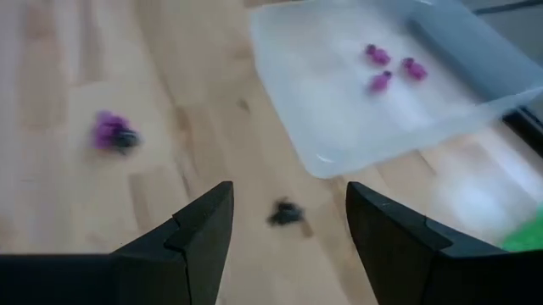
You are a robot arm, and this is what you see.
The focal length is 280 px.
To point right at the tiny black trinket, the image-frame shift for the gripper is down.
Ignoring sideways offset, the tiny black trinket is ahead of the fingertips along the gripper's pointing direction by 4 inches.
